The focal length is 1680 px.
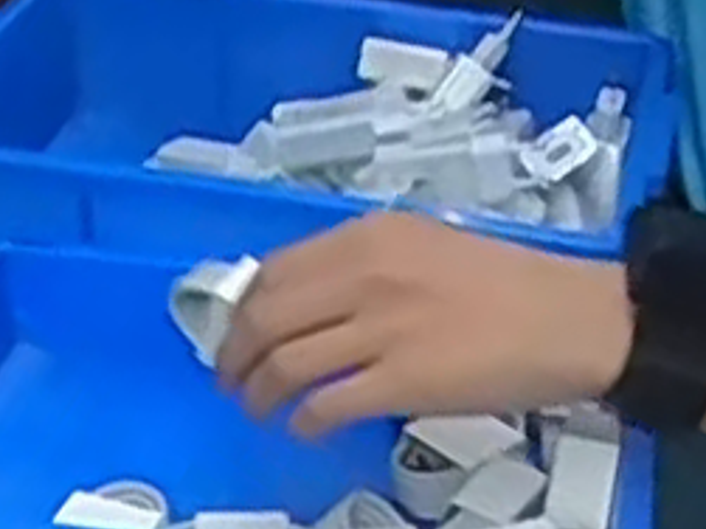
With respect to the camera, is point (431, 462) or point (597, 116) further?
point (597, 116)

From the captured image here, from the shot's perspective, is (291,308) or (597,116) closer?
(291,308)

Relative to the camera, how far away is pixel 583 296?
614mm

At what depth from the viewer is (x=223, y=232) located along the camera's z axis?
796 mm

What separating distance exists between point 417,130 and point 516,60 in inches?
4.11

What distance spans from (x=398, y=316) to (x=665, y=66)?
14.52 inches

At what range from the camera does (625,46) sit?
94.1 cm

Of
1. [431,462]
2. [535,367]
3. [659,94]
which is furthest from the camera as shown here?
[659,94]

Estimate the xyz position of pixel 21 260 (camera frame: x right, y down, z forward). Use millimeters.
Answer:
(-156, -2, 789)

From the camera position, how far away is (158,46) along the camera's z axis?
1.01 meters

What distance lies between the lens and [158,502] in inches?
26.16

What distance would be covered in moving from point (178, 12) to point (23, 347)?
0.28m

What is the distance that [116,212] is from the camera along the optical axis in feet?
2.63

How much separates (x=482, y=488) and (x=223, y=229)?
8.15 inches

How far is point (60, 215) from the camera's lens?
803 millimetres

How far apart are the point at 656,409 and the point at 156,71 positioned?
19.12 inches

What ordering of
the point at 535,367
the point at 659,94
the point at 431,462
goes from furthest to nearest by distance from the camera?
the point at 659,94
the point at 431,462
the point at 535,367

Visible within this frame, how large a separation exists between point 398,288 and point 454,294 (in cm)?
2.1

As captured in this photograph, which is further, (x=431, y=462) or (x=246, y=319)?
(x=431, y=462)

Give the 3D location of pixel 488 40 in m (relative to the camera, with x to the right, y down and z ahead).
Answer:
(0.072, -0.120, 0.904)

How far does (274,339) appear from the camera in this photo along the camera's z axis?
61.6cm

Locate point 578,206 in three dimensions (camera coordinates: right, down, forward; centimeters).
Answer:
(11.6, -3.0, 87.1)

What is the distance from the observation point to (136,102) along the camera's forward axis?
1024 millimetres
